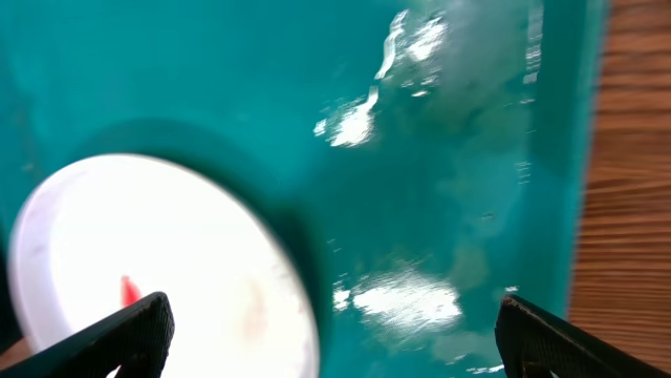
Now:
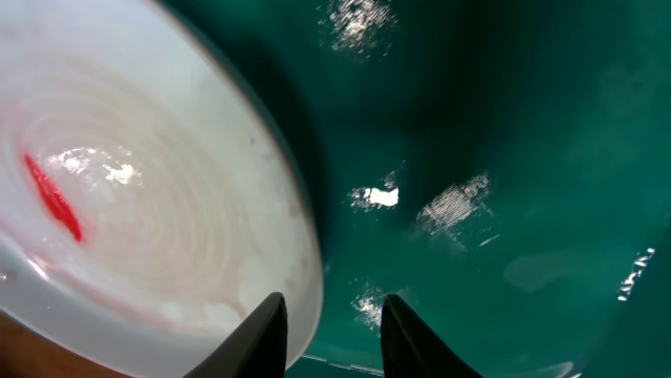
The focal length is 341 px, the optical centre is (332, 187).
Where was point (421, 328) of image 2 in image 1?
on the gripper
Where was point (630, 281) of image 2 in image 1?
hidden
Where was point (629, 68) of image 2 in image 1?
[469, 229]
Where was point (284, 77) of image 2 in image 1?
[295, 229]
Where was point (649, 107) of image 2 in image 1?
[484, 248]
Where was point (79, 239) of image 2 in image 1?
hidden
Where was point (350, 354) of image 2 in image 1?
out of view
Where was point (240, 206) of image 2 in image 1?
[264, 305]
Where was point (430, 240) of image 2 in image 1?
[385, 327]
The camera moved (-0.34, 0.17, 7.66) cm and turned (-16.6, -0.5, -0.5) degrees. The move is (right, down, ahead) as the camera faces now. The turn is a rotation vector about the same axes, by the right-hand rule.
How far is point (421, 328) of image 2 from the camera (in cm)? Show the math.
Same point in image 1: it moves with the camera, so can't triangulate
Depth ≈ 7.2 cm
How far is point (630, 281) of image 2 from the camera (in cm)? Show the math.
Same point in image 1: hidden, so can't triangulate
Depth ≈ 10.3 cm
